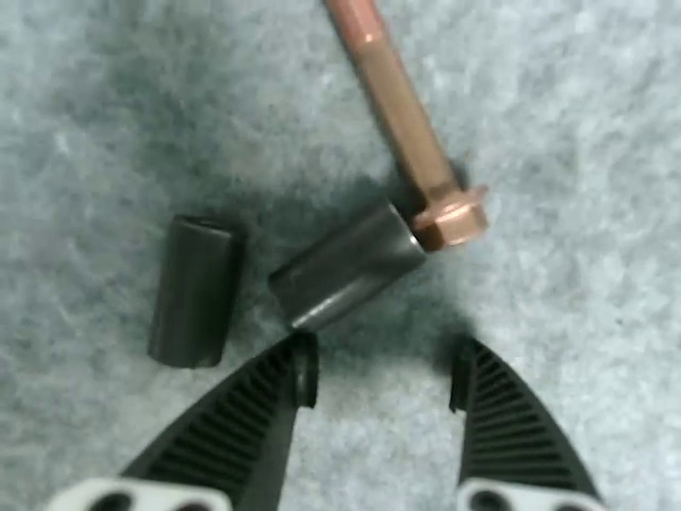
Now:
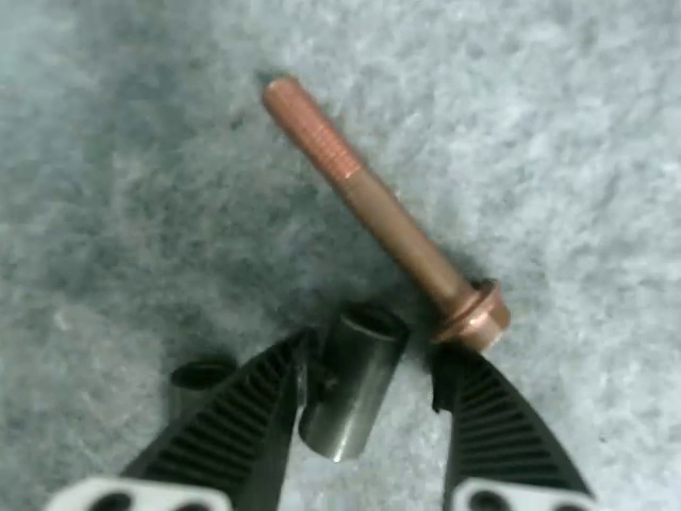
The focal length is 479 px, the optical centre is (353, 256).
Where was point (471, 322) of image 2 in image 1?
moved
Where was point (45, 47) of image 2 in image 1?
out of view
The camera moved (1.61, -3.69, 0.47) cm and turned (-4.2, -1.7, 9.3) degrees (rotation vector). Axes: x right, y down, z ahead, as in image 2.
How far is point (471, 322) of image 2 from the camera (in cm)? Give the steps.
In image 1: it moved, so can't triangulate
Estimated depth ~ 11.4 cm
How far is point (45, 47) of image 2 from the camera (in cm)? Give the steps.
In image 1: out of view, so can't triangulate
Estimated depth ~ 12.7 cm
